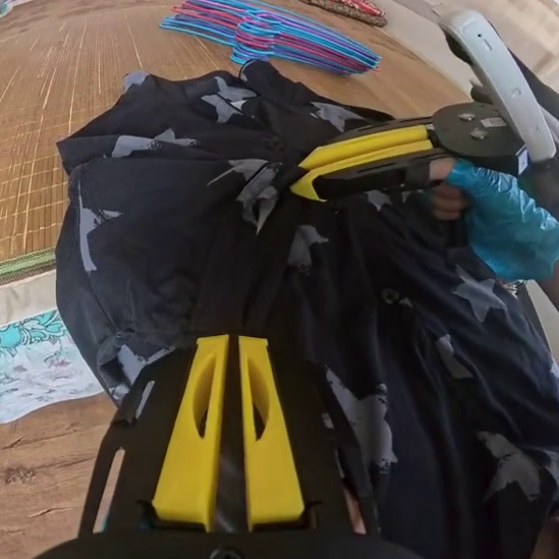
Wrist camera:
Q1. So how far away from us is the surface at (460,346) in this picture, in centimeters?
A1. 34.5 centimeters

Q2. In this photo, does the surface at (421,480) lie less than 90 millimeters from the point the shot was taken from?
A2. No

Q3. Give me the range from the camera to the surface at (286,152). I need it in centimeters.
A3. 41.5 centimeters

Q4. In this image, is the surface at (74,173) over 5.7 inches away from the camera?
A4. Yes

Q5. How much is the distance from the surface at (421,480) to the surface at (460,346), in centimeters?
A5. 20.2 centimeters

